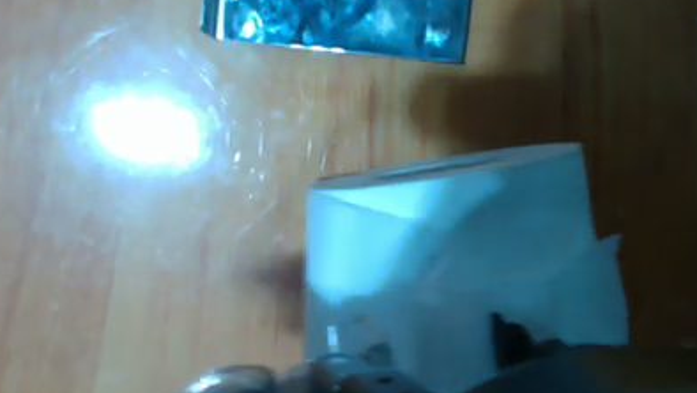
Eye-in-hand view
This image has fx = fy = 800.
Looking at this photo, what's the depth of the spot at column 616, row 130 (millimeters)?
320 millimeters
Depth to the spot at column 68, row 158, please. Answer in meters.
0.300 meters
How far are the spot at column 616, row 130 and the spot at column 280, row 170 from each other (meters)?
0.132 meters
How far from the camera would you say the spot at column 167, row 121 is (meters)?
0.303 meters
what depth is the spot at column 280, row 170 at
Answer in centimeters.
30.9 centimeters
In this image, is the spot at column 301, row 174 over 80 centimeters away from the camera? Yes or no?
no
